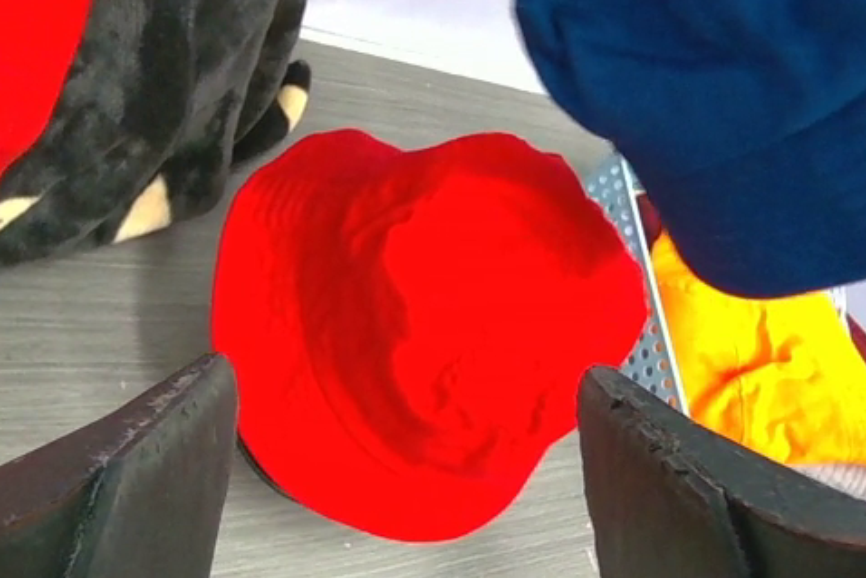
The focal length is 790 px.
Going straight to the red hat near (428, 289) from the blue hat near (854, 33), does the wrist move toward the image's right or left side?
=> left
Claim one: the blue hat near (854, 33) sits left of the red hat near (428, 289). Claim two: the blue hat near (854, 33) sits right of the red hat near (428, 289). Which claim is true, the first claim or the second claim?
=> the second claim
